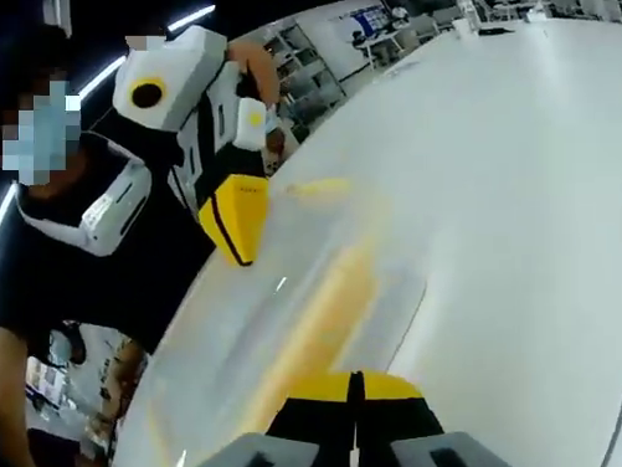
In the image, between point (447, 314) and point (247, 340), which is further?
point (247, 340)

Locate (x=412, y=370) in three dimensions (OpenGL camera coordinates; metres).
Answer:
(0.059, -0.082, -0.132)

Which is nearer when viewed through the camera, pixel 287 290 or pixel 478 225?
pixel 478 225

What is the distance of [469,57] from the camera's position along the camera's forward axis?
19.06 inches

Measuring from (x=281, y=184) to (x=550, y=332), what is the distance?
46.3 centimetres

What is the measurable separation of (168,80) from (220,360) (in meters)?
0.263

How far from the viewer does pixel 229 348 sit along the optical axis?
253 millimetres

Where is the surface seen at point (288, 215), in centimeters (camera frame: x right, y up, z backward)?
(-3.2, 2.6, -37.3)

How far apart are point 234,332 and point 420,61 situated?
0.904 m

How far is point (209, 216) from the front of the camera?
166 millimetres

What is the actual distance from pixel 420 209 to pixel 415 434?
200mm

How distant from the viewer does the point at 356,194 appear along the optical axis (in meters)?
0.303

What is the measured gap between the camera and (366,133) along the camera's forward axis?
0.428 meters

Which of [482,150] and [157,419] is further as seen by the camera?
[157,419]

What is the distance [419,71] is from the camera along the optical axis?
58.3cm

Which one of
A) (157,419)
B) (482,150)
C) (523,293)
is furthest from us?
(157,419)

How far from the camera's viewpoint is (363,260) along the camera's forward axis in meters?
0.223

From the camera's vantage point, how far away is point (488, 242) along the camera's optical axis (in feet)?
0.512

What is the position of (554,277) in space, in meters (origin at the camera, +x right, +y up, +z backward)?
(0.147, -0.024, -0.107)

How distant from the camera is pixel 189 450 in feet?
0.593

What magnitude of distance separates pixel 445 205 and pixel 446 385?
151mm

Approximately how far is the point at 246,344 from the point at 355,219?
17.2cm

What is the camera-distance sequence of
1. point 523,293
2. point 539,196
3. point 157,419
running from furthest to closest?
point 157,419
point 539,196
point 523,293
